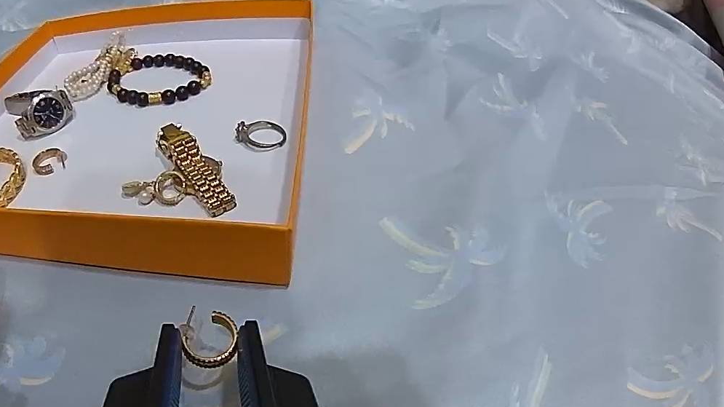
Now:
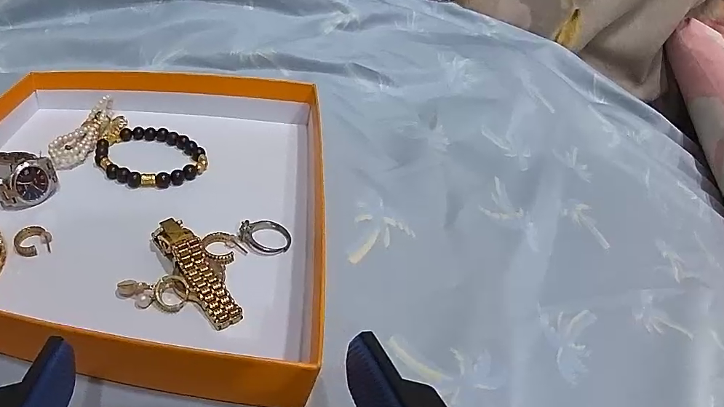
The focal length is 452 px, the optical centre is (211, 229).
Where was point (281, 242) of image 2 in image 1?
[277, 138]
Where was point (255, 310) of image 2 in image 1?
[247, 197]
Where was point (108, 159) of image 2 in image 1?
[119, 85]
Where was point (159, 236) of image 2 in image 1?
[161, 141]
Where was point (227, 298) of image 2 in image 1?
[221, 188]
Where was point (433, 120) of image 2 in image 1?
[435, 25]
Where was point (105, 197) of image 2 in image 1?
[117, 118]
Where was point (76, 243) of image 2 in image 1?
[88, 158]
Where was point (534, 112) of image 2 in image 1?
[546, 17]
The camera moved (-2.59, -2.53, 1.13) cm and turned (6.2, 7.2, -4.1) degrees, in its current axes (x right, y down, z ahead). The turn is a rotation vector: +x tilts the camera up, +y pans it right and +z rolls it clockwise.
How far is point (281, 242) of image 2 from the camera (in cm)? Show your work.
Match in image 1: (277, 138)
Lens distortion: small
Without the rotation = (277, 138) rotated by (-6.2, -7.2, 4.1) degrees = (224, 192)
Shift in x = 224 - 281 = -57 px
Pixels from centre = 224 - 211 = 13 px
Depth = (focal length × move right - pixels from centre × move ahead) / shift = (452 × (-2.59) - 13 × 1.13) / (-57) = (-1170.68 - 14.69) / (-57) = -1185.37 / (-57) = 20.8 cm
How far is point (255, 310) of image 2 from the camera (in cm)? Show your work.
Match in image 1: (247, 197)
Lens distortion: small
Without the rotation = (247, 197) rotated by (-6.2, -7.2, 4.1) degrees = (191, 247)
Shift in x = 191 - 255 = -64 px
Pixels from centre = 191 - 211 = -20 px
Depth = (focal length × move right - pixels from centre × move ahead) / shift = (452 × (-2.59) - (-20) × 1.13) / (-64) = (-1170.68 - (-22.6)) / (-64) = -1148.08 / (-64) = 17.9 cm
